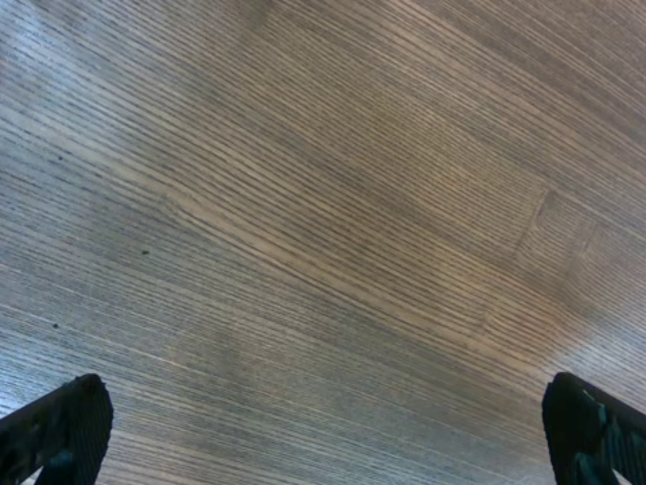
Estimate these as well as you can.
depth to pixel x=236, y=419: 7.8 inches
pixel x=571, y=245 vs pixel x=24, y=147 depth delta: 2.4 inches
estimated depth of pixel x=311, y=222: 7.9 inches
pixel x=179, y=53 distance from viewpoint: 7.2 inches
